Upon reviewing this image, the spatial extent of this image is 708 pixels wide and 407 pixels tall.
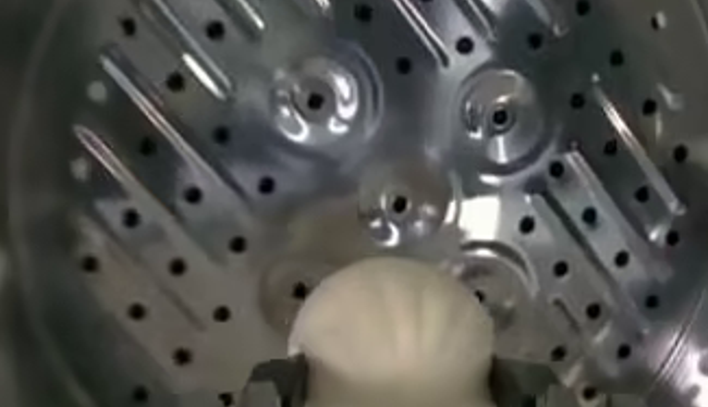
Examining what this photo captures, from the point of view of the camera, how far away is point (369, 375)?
0.733 ft

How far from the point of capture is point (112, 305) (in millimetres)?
265

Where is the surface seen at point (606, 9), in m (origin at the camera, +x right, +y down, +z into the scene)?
(0.099, -0.076, 0.276)

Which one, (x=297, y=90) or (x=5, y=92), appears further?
(x=297, y=90)

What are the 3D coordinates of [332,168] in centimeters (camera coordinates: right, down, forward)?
(-0.8, -1.3, 26.8)

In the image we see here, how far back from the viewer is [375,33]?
0.263 meters

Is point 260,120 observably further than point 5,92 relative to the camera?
Yes

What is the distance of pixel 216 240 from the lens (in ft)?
0.874

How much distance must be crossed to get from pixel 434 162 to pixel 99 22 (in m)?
0.130

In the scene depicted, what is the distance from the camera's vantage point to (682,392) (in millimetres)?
280

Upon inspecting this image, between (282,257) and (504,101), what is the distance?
0.104 m

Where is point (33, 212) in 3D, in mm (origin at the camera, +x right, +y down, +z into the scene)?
(-110, 3, 245)

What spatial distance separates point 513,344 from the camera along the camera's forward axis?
0.947ft

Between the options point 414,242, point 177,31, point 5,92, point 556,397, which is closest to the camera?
point 556,397

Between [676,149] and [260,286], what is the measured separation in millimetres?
178

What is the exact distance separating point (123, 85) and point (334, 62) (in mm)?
75

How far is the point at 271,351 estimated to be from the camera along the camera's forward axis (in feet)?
0.907

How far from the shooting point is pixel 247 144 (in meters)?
0.262

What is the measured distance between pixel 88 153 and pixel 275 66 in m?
0.073

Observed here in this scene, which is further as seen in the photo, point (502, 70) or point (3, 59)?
point (502, 70)

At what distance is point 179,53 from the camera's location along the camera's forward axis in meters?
0.254

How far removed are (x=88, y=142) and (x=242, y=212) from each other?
6.0 centimetres

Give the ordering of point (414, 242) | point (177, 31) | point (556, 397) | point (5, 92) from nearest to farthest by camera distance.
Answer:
point (556, 397) → point (5, 92) → point (177, 31) → point (414, 242)
